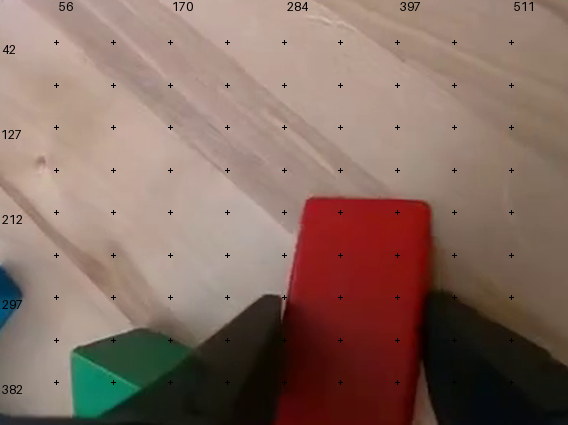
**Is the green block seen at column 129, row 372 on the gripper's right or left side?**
Left

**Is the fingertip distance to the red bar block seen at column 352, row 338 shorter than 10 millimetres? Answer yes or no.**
No

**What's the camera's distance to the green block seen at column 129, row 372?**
Around 94 millimetres

